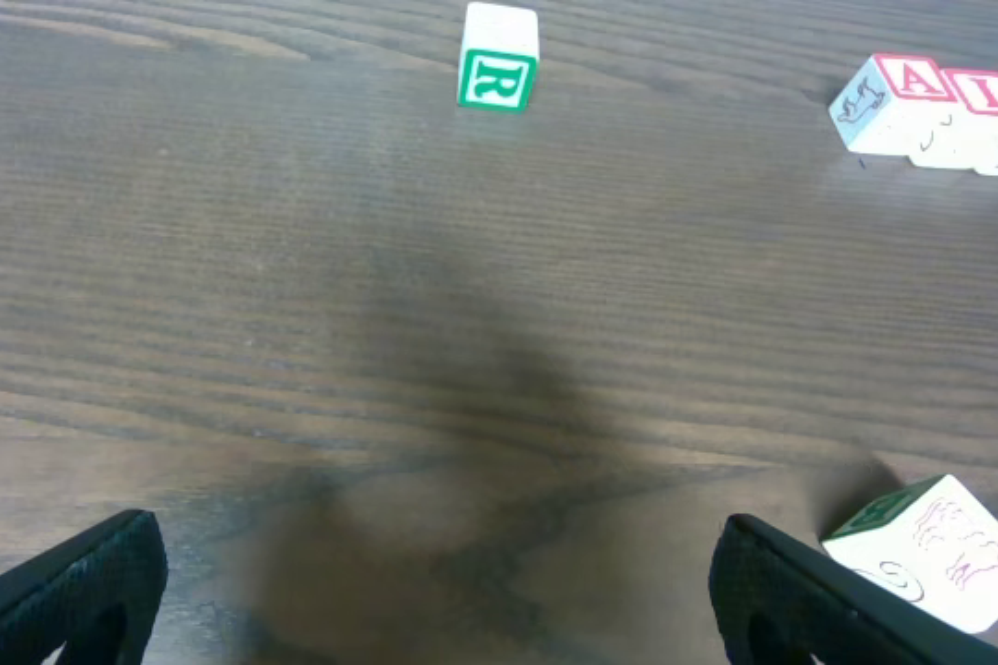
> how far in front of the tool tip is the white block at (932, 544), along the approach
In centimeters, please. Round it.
5 cm
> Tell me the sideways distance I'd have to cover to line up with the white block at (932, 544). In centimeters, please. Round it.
right by 13 cm
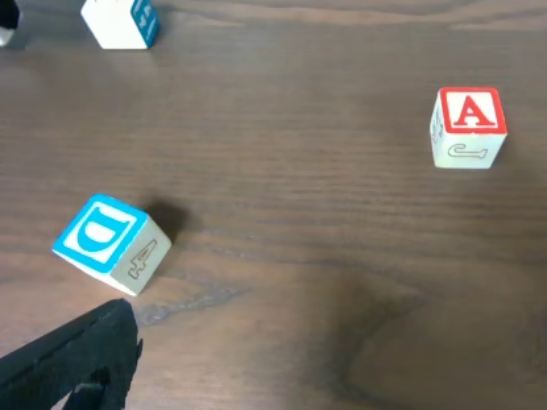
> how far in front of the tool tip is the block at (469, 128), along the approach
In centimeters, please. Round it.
12 cm
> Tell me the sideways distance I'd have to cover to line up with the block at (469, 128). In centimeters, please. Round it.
right by 6 cm
